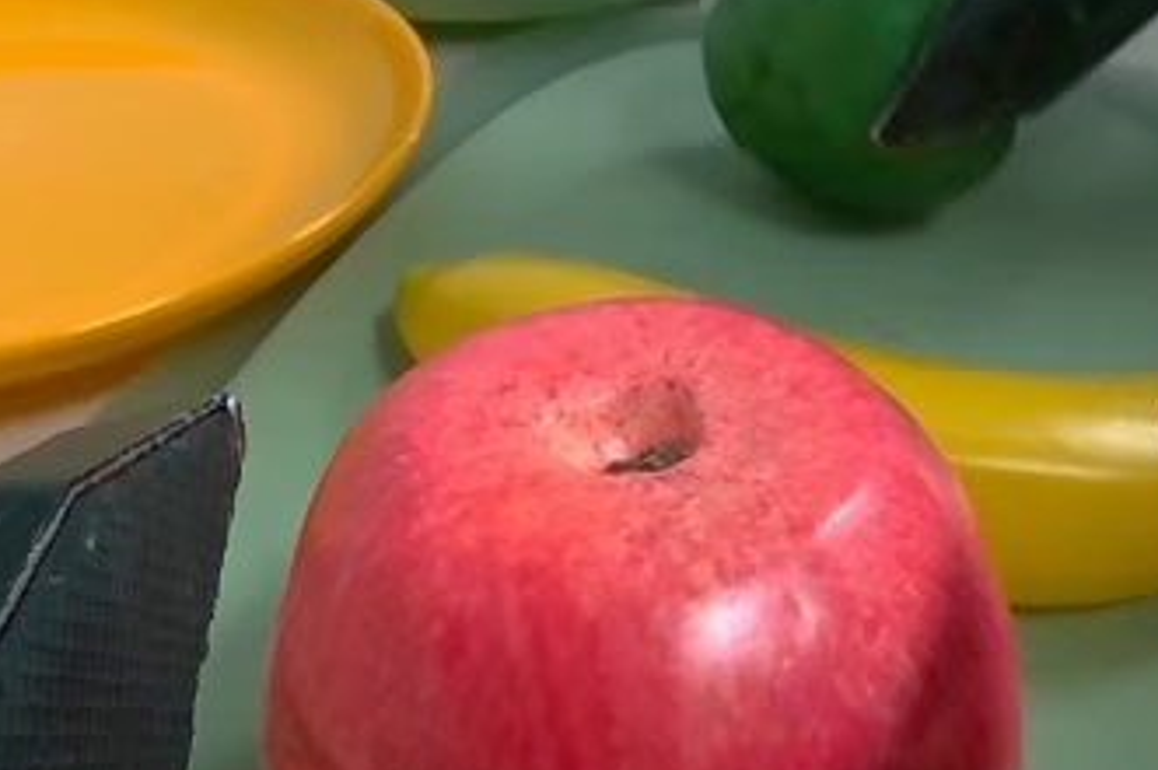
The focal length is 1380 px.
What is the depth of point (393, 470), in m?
0.12
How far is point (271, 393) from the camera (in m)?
0.23
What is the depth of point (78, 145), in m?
0.30
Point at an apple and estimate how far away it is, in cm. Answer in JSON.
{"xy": [645, 719], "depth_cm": 10.0}
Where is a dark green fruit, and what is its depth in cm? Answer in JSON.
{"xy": [816, 26], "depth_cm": 25.2}
